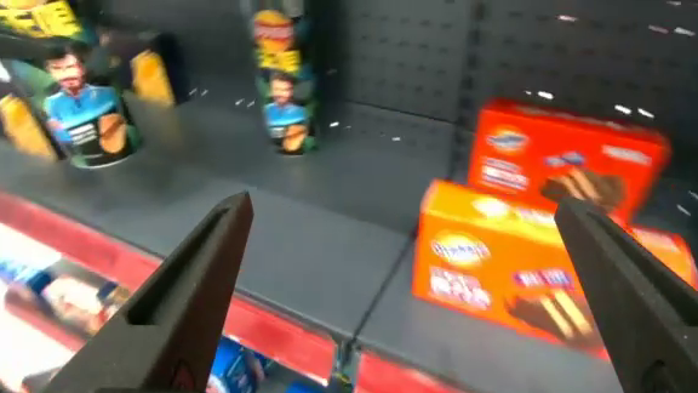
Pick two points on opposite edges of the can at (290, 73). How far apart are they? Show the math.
True size: about 6.6 cm
Edge pixels: (256, 80), (311, 69)
Size in pixels = sqrt((311 - 256)^2 + (80 - 69)^2) = 56 px
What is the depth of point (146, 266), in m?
0.392
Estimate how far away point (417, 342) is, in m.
0.321
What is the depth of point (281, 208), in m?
0.442
